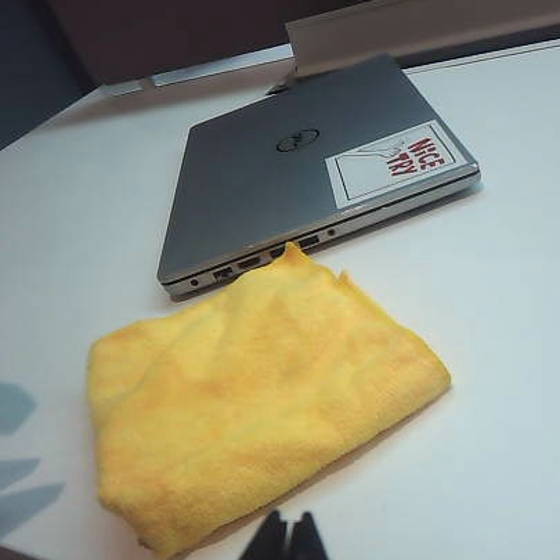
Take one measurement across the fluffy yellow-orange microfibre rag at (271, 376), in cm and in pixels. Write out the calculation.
Physical span ≈ 14.9 cm
Edges: (97, 470), (389, 314)
Span in pixels = √((389 − 97)² + (470 − 314)²) = 331 px
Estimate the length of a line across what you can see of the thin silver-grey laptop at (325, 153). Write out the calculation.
Physical span ≈ 22.9 cm
Edges: (169, 214), (435, 111)
Span in pixels = √((435 − 169)² + (214 − 111)²) = 285 px
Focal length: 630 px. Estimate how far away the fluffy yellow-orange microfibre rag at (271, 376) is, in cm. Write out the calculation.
Distance = focal length × physical span / span in pixels = 630 × 14.9 / 331 = 28.4 cm
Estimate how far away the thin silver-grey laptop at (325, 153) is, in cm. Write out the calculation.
Distance = focal length × physical span / span in pixels = 630 × 22.9 / 285 = 50.6 cm
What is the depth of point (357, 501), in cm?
25.4
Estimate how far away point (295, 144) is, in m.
0.547
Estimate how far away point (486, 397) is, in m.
0.276
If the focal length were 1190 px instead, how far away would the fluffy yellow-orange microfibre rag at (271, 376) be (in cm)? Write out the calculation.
Distance = focal length × physical span / span in pixels = 1190 × 14.9 / 331 = 53.6 cm
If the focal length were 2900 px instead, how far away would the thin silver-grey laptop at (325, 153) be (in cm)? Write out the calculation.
Distance = focal length × physical span / span in pixels = 2900 × 22.9 / 285 = 233.0 cm
